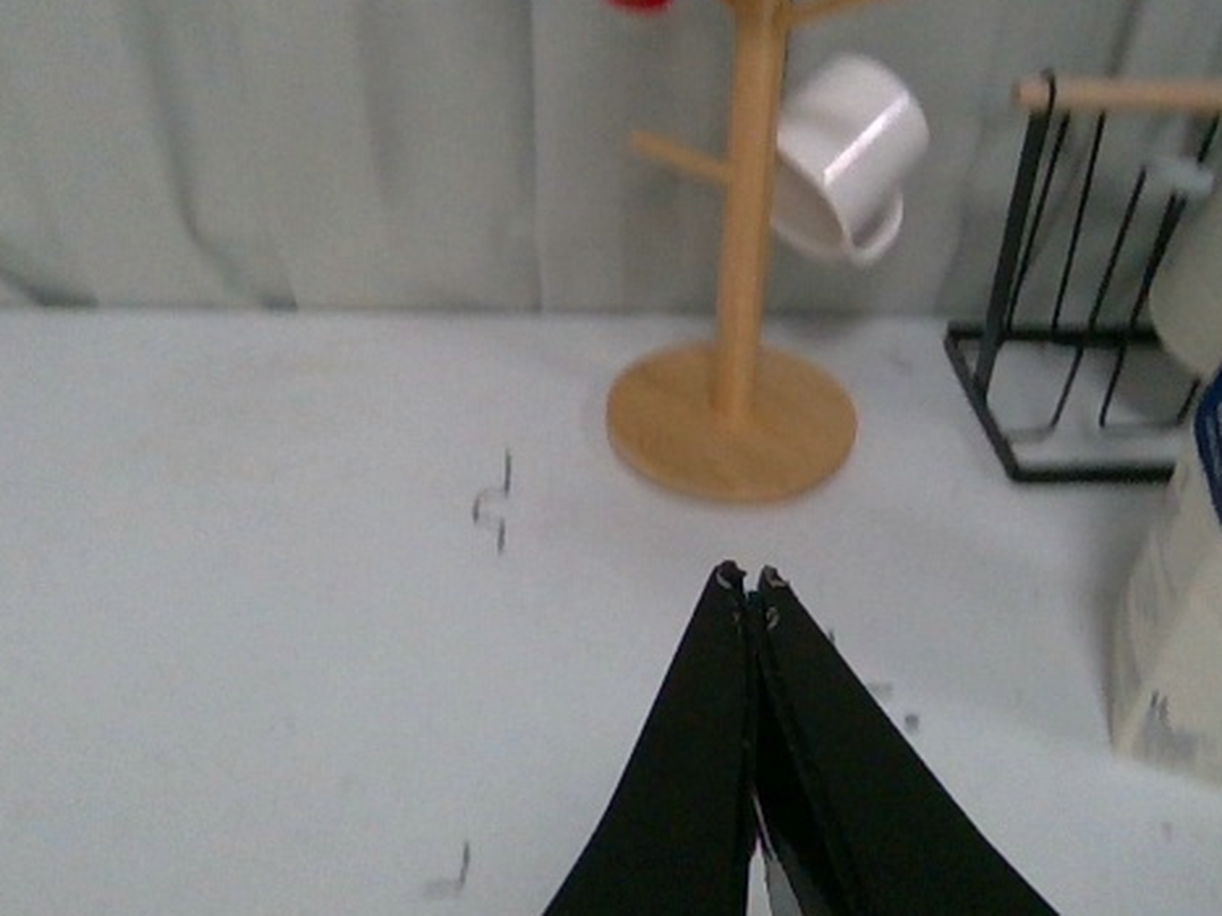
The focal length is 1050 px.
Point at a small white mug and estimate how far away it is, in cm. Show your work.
Position in the image: (854, 129)
Edges: (812, 257), (876, 61)
Span in the image = √((876 − 812)² + (257 − 61)²) = 206 px
True span ≈ 9.5 cm
Distance = focal length × true span / span in the image = 1050 × 9.5 / 206 = 48.4 cm
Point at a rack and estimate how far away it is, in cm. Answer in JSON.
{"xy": [1068, 229], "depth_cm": 55.6}
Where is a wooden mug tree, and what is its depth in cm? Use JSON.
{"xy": [726, 420], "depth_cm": 51.9}
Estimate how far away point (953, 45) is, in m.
0.507
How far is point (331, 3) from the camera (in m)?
0.487
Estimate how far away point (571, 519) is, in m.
0.479
